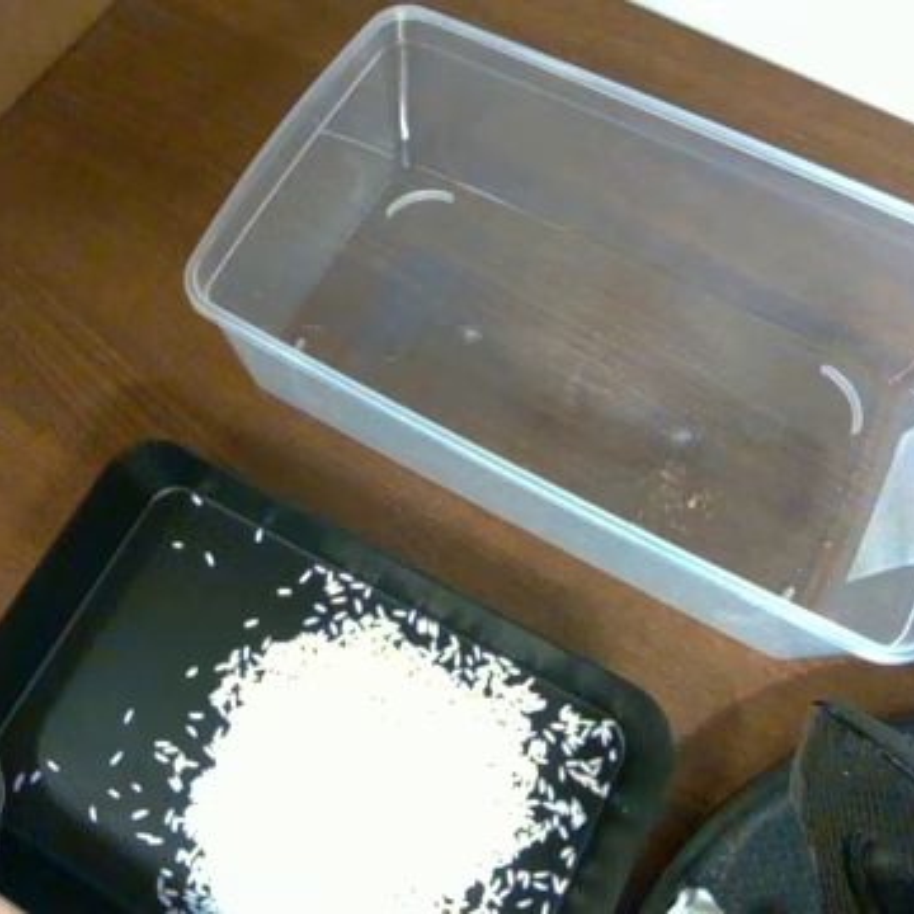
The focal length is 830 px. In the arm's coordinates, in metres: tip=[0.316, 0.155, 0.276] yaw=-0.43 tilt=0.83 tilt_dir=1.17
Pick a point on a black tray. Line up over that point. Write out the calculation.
Black tray: at (128, 613)
Where the gripper would land: (416, 778)
Error right in the image ≈ -0.136 m
Error up in the image ≈ 0.071 m
Image right, in the arm's axes = (cos(yaw), sin(yaw)) = (cos(-0.43), sin(-0.43)) = (0.909, -0.417)
Image up, in the arm's axes = (-sin(yaw), cos(yaw)) = (0.417, 0.909)
Move = error right × image right + error up × image up = -0.136 × (0.909, -0.417) + 0.071 × (0.417, 0.909) = (-0.094, 0.121) m
Target = tip + move = (0.316, 0.155) + (-0.094, 0.121) = (0.222, 0.276) m
Length of the move = √((-0.094)² + 0.121²) = 0.153 m
Lined up to begin with (within 0.02 m)? 0.153 ≥ 0.02, so no
